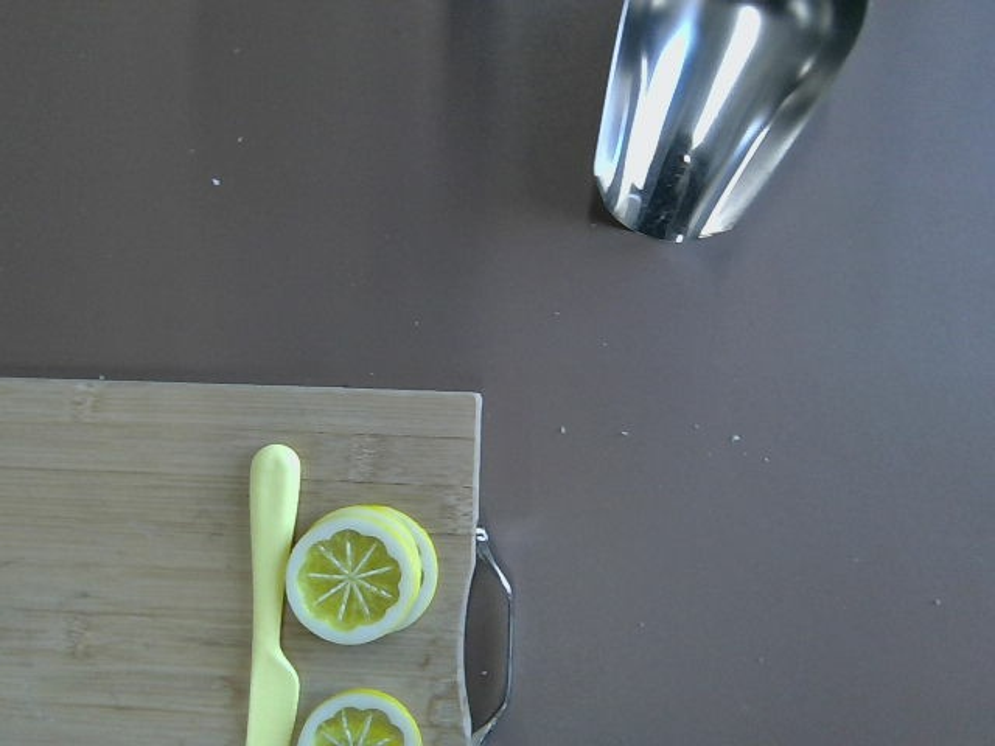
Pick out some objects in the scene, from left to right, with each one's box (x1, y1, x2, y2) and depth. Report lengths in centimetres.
wooden cutting board: [0, 379, 480, 746], 33.8 cm
yellow knife: [246, 444, 300, 746], 32.4 cm
lemon slice: [286, 508, 423, 645], 32.1 cm
lemon slice: [319, 505, 438, 631], 32.7 cm
metal cup: [594, 0, 868, 242], 31.4 cm

